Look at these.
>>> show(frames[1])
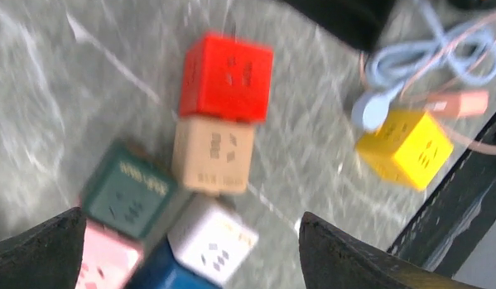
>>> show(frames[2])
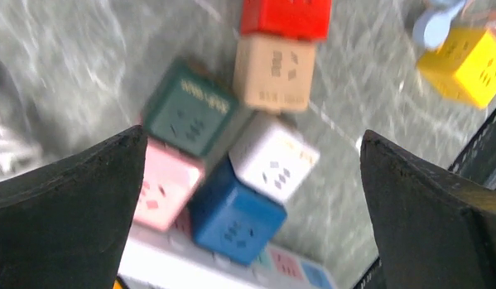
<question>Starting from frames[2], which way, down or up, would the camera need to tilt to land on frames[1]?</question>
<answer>Up</answer>
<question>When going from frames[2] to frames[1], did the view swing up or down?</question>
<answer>Up</answer>
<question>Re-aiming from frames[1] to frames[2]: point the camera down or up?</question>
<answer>Down</answer>
